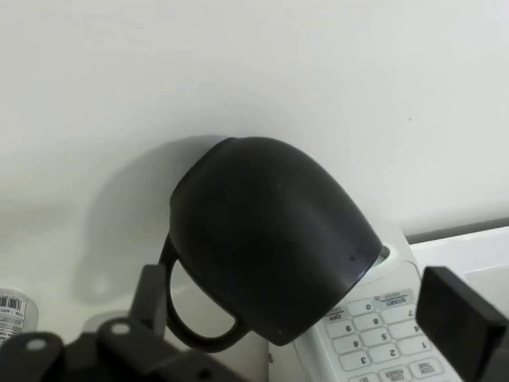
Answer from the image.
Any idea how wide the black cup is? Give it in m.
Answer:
Probably around 0.136 meters.
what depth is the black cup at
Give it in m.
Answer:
0.240 meters, roughly.
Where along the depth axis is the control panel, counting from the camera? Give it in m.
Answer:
Somewhere near 0.295 meters.
